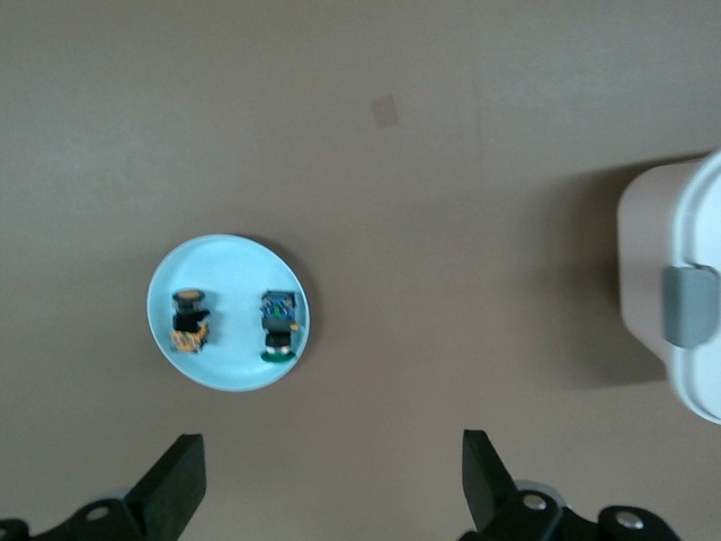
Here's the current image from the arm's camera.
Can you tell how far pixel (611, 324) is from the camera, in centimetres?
49.9 cm.
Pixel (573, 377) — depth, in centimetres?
51.7 cm.
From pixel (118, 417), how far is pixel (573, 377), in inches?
22.4 in.
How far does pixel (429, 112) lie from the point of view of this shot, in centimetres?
45.2 cm.
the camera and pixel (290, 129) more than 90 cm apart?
No.
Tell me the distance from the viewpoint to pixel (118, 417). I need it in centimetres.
55.4 cm.
